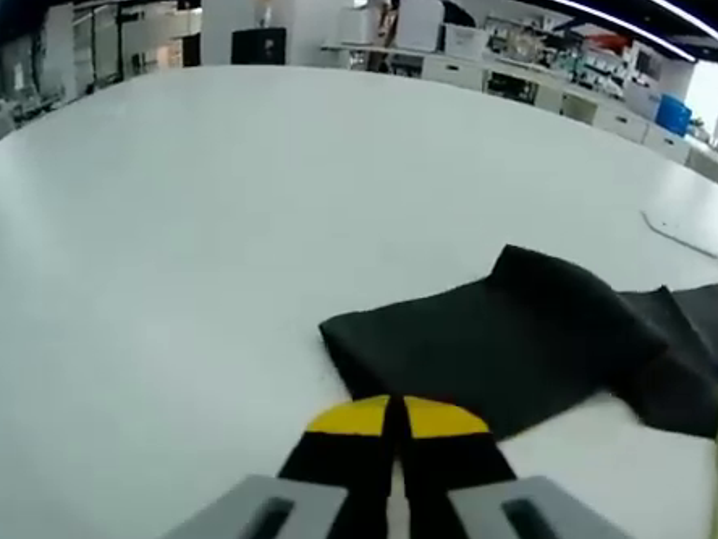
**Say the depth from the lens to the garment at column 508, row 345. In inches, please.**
about 6.1in

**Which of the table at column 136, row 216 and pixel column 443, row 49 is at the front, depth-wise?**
the table at column 136, row 216

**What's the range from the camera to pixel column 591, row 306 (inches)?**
about 5.9in

